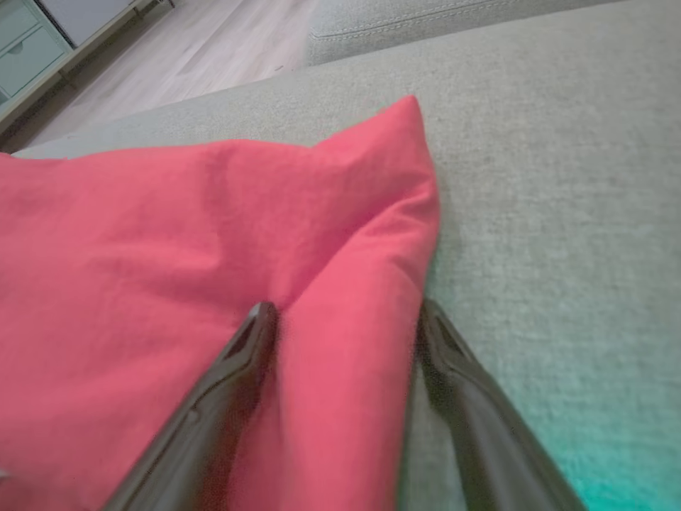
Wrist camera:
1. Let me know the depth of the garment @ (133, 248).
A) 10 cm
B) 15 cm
A)
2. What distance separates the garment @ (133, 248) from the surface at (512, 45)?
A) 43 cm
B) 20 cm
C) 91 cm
B)
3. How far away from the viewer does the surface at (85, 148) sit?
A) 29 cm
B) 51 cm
A)
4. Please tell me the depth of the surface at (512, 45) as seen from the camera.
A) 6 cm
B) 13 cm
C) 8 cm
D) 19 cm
D)
